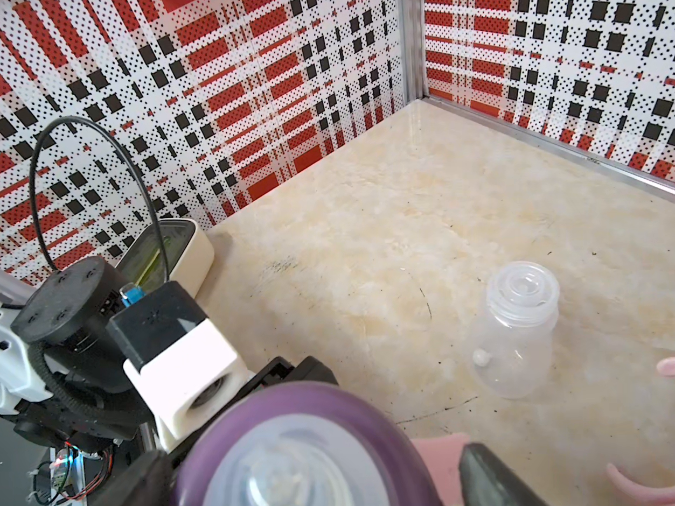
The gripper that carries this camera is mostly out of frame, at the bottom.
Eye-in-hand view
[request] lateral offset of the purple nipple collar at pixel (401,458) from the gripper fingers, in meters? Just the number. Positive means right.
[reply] +0.021
